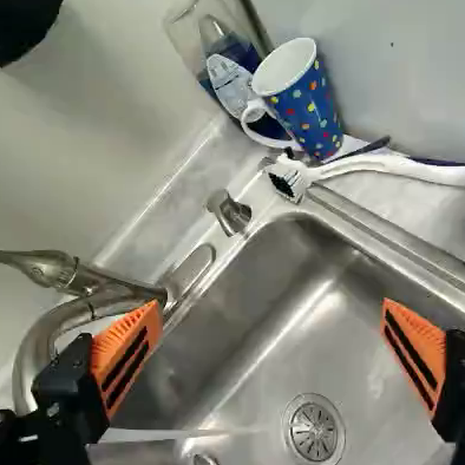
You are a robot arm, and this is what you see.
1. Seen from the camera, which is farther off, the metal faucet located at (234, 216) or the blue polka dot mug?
the metal faucet
